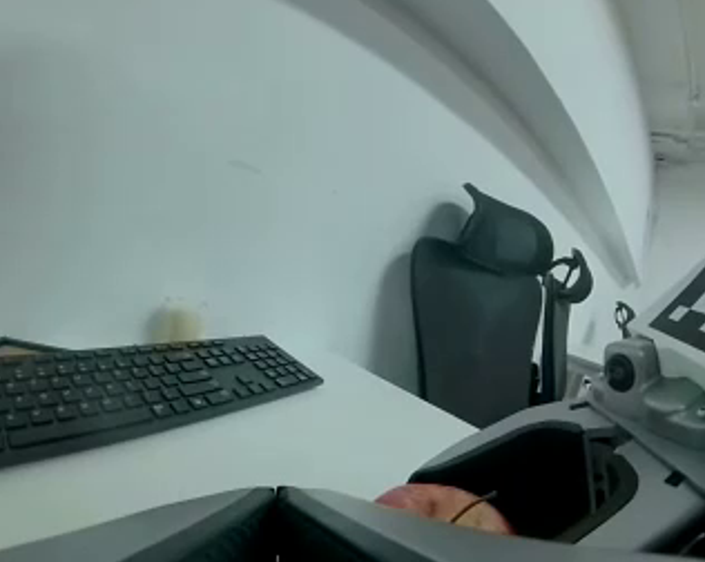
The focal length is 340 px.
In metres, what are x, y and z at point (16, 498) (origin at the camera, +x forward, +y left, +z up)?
(0.112, 0.196, -0.127)

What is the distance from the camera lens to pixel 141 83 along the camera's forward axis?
1.194ft

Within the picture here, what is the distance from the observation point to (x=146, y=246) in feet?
1.316

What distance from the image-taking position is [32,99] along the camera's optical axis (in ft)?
0.903

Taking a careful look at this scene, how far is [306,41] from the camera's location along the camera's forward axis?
0.516 metres

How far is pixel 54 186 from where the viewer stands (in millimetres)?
311

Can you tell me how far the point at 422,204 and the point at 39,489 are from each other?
790 millimetres

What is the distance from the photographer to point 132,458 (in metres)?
0.193

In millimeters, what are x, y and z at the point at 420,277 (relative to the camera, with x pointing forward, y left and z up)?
(720, -143, 8)

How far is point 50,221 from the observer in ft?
1.026

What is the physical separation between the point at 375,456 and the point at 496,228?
26.28 inches

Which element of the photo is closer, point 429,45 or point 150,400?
point 150,400

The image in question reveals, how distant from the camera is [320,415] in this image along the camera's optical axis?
36.2 centimetres

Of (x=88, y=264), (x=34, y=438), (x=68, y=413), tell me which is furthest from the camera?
(x=88, y=264)

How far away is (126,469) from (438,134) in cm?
83.7

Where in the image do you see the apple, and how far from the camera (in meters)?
[445, 500], 0.142 meters

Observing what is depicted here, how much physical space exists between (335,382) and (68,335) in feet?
1.266

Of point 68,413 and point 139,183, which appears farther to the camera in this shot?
point 139,183
